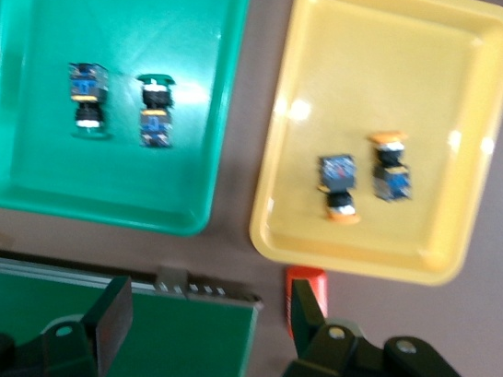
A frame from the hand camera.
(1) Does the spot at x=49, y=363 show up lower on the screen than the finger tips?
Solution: Yes.
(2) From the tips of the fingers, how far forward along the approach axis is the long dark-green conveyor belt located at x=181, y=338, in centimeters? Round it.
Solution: About 19 centimeters, forward only.
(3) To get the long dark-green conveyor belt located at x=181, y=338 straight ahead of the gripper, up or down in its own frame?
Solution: It's down.
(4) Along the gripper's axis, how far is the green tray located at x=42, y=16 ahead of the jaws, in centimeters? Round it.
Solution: Close to 25 centimeters.
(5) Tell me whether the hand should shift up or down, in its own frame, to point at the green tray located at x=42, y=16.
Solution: Move the gripper up.
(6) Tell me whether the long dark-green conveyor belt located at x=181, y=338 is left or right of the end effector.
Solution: Left.
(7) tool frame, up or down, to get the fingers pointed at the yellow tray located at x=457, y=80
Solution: Move up.
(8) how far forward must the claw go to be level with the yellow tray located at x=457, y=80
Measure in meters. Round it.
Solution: Roughly 0.28 meters.
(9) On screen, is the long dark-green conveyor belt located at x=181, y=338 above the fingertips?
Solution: No.
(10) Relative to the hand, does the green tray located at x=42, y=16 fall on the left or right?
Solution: My answer: left.
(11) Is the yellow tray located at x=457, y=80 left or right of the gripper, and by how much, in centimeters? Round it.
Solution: 28 centimeters to the right or so.
